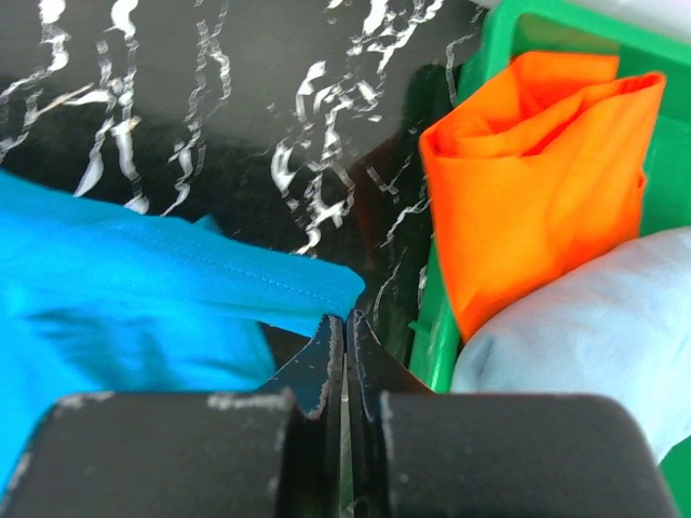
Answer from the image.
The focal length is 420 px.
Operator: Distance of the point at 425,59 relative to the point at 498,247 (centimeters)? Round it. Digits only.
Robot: 14
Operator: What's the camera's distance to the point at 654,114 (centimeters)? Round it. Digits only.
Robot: 23
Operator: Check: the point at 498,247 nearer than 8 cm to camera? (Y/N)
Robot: N
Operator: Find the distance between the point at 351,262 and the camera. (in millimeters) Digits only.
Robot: 268
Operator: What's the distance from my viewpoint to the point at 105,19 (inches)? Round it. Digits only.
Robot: 9
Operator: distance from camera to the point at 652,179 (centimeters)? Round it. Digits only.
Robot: 31
